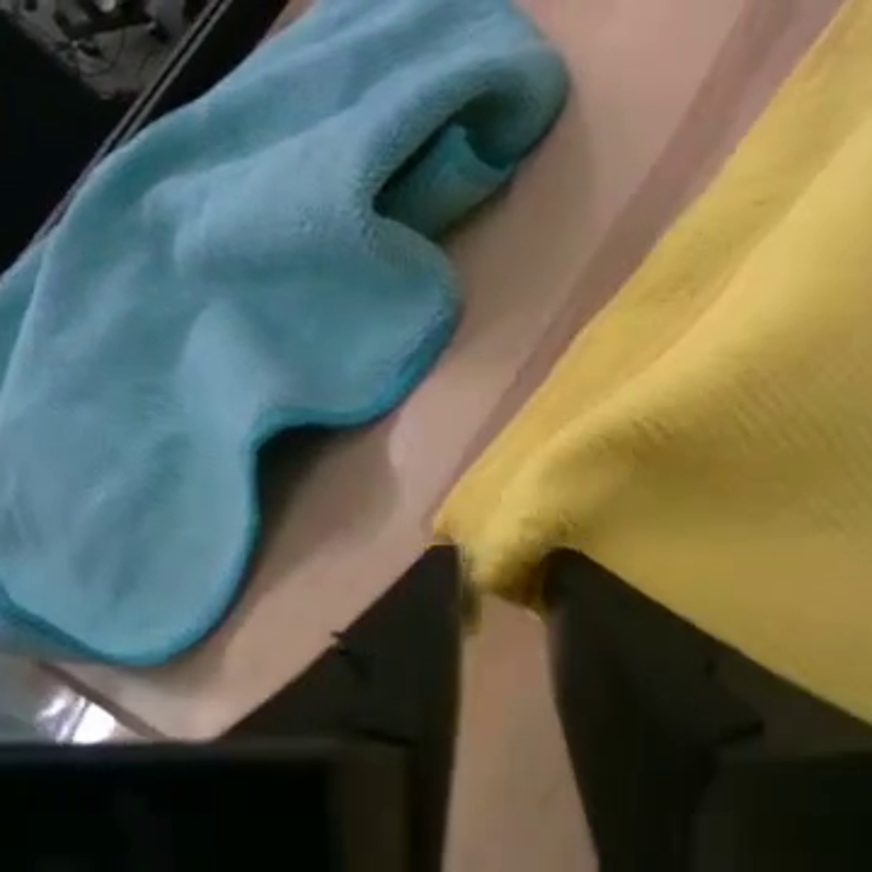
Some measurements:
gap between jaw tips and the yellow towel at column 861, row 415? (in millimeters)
59

